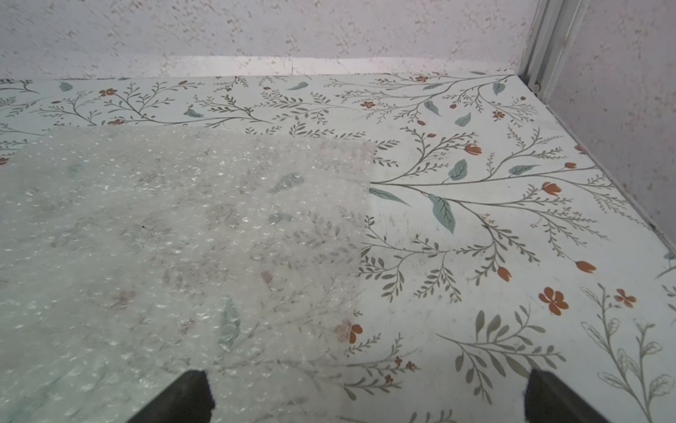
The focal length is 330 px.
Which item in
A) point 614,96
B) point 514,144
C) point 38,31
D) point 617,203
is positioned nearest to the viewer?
point 617,203

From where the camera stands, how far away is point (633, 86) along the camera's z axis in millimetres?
306

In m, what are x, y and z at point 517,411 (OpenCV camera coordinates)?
(0.090, 0.092, 0.159)

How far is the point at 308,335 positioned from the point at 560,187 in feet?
0.762

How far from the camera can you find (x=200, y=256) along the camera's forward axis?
0.237m

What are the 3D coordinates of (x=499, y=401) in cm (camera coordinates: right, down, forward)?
(8.3, 8.9, 16.2)

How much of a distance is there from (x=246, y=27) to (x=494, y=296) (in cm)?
42.2

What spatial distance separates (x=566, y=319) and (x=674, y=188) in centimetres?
20.2

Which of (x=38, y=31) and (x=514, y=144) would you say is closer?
(x=514, y=144)

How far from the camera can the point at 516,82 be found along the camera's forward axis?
1.296ft

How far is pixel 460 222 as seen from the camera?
244 mm

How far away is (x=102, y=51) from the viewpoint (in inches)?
18.22

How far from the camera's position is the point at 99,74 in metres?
0.478

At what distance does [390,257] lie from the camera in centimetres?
22.6

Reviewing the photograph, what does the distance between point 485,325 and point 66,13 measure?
56.3 cm

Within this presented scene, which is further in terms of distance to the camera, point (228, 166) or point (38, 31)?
point (38, 31)

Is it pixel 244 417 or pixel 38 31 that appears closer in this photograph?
pixel 244 417

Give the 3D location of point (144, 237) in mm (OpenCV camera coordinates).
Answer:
(-136, 17, 252)

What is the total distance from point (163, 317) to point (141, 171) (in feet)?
0.481

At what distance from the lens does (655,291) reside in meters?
0.194

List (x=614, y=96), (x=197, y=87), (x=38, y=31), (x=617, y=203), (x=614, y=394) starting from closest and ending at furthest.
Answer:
(x=614, y=394) < (x=617, y=203) < (x=614, y=96) < (x=197, y=87) < (x=38, y=31)

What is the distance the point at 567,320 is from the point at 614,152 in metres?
0.252

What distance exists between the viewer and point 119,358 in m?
0.192
